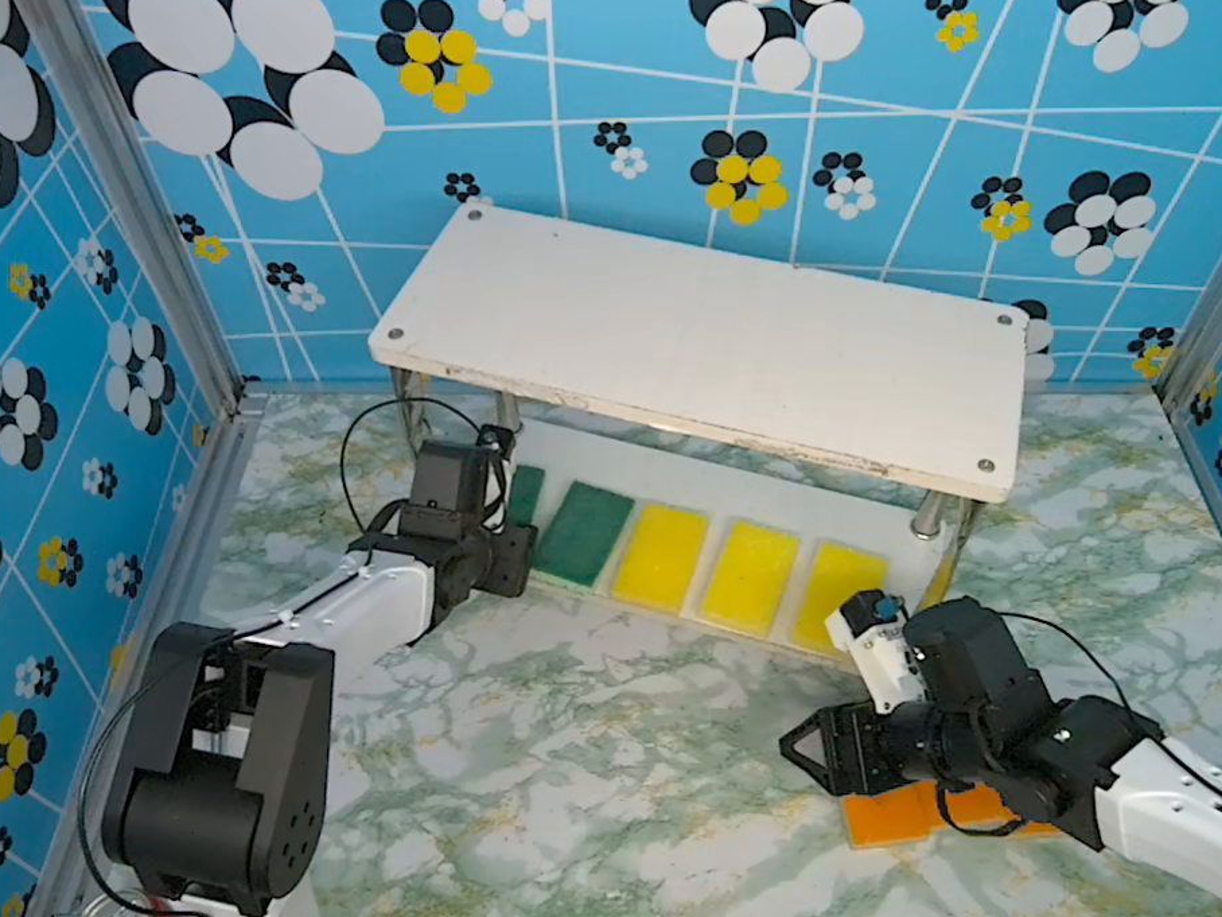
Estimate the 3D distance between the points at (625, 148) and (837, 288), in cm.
32.9
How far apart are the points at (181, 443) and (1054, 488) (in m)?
1.023
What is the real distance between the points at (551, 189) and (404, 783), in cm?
62.2
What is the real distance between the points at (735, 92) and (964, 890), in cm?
77.0
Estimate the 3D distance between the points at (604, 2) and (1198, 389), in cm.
84.9
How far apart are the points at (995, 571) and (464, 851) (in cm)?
60.9
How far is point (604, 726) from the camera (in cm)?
94.8
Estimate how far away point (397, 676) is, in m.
0.982
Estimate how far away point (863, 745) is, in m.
0.729
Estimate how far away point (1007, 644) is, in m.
0.653
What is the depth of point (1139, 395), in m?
1.229
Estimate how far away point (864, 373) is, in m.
0.760
